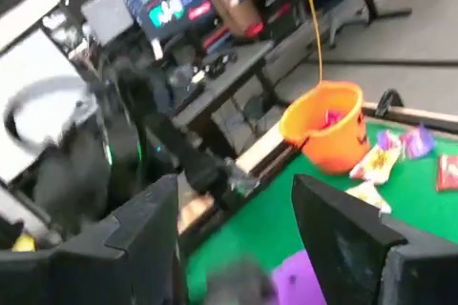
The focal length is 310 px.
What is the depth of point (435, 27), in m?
2.466
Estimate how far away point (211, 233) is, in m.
0.727
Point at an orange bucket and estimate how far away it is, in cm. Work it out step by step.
Location: (334, 147)
Edges: (305, 156), (361, 91)
Size in the image = √((361 − 305)² + (156 − 91)²) = 86 px
Physical size ≈ 16.0 cm
Depth = focal length × physical size ÷ size in the image = 310 × 16.0 ÷ 86 = 57.7 cm
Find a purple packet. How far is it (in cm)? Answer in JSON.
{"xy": [417, 138], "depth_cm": 57.4}
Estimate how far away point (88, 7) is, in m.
3.084
